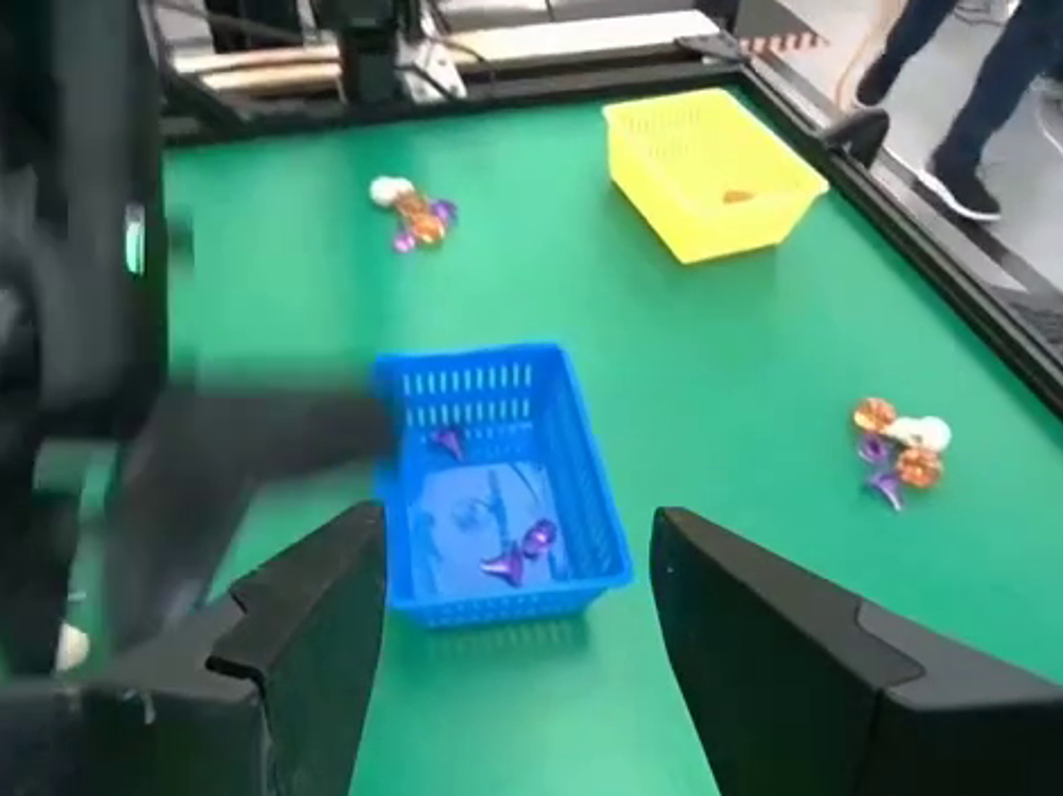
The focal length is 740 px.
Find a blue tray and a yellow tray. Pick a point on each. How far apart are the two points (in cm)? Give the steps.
Blue tray: pixel (494, 464), depth ≈ 43.1 cm
Yellow tray: pixel (709, 163), depth ≈ 63.3 cm
Offset in the image plane ≈ 31.4 cm
Depth offset = 63.3 - 43.1 = 20.2 cm
Straight-line distance = √(offset in the image plane² + depth offset²) = √(31.4² + 20.2²) = 37.3 cm
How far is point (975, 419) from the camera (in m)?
0.458
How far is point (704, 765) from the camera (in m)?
0.323
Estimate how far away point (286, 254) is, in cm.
56.1
